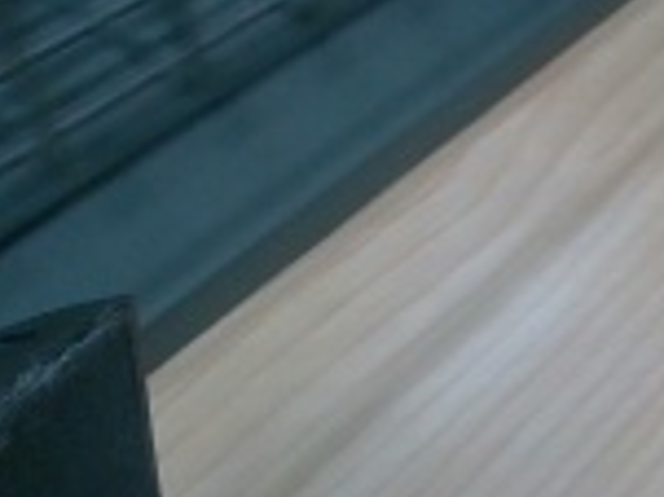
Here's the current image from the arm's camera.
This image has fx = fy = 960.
Question: Which one's further back, pixel [195, 116] or pixel [591, 393]? Tell me briefly.
Answer: I'd go with pixel [195, 116].

Question: If I'm looking through this camera, how far away is the basket at [138, 63]? Tell me briefly.
Answer: Roughly 22 centimetres from the viewpoint.

Question: Would you say pixel [41, 362] sits under 10 centimetres away from the camera? Return a boolean.
Answer: True

Question: Tell me how far into the scene pixel [547, 279] sits, measured from the camera. Tell me briefly.
Answer: 20 centimetres or so.

Question: Which is the more distant of pixel [332, 173] and pixel [622, 411]? Tell me briefly.
Answer: That's pixel [332, 173].

Question: Give me the range from the camera to pixel [397, 296]. Tell me briefly.
Answer: Maybe 20 centimetres.

